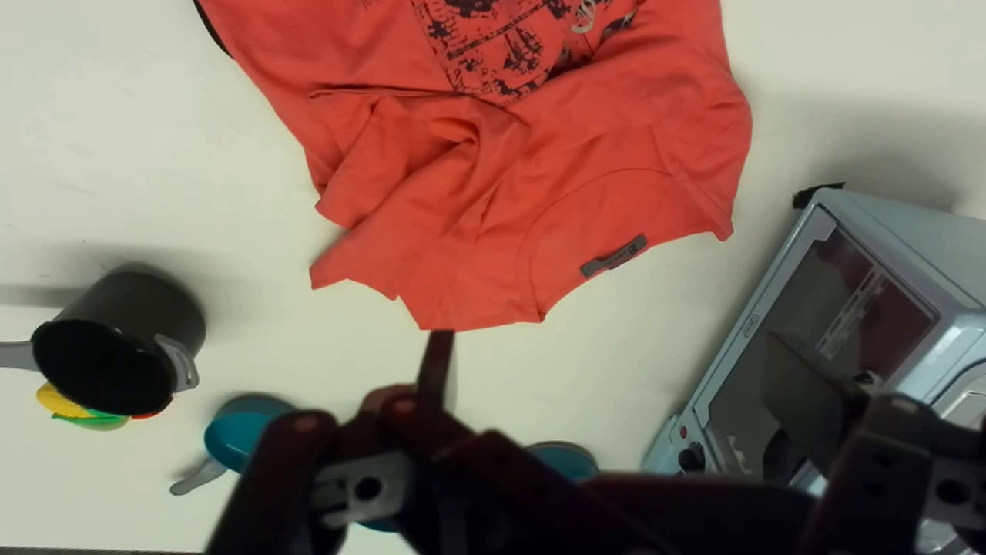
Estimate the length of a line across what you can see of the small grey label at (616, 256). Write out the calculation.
Real size ≈ 6.5 cm
Edge pixels: (583, 274), (646, 241)
Size in the image = √((646 - 583)² + (274 - 241)²) = 71 px
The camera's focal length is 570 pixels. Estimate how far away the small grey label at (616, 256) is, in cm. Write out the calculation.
Depth = focal length · real size / size in the image = 570 · 6.5 / 71 = 52.2 cm
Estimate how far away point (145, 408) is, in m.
0.50
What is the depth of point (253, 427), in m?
0.65
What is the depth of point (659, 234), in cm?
51.7
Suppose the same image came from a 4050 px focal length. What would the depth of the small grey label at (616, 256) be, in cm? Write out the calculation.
Depth = focal length · real size / size in the image = 4050 · 6.5 / 71 = 370.8 cm
